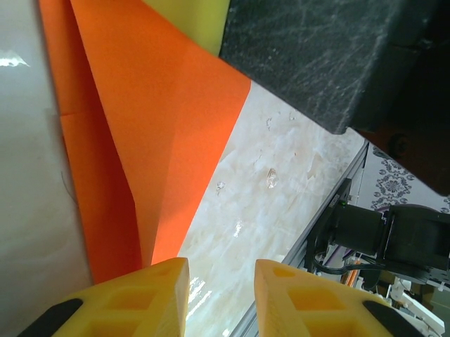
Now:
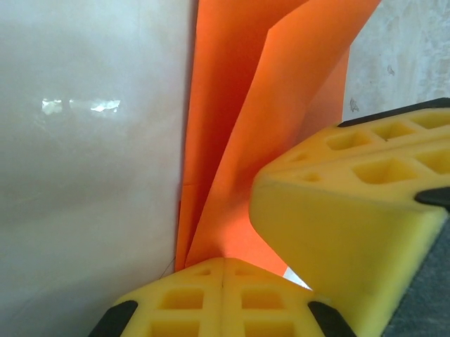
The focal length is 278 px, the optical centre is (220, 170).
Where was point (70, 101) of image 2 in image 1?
out of view
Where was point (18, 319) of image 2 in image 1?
out of view
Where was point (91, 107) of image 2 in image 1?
out of view
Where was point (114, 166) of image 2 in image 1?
out of view
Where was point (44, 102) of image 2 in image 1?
out of view
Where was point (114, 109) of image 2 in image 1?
out of view
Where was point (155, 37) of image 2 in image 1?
out of view
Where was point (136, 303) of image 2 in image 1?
on the gripper
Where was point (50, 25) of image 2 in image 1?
out of view
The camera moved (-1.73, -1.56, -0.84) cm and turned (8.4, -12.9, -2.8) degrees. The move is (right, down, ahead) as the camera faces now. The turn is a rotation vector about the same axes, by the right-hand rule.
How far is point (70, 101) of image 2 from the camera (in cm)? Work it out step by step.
Match in image 1: out of view, so can't triangulate
Depth by eye ≈ 5.6 cm
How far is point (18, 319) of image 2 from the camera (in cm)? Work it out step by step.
Match in image 1: out of view, so can't triangulate
Depth by eye ≈ 5.6 cm
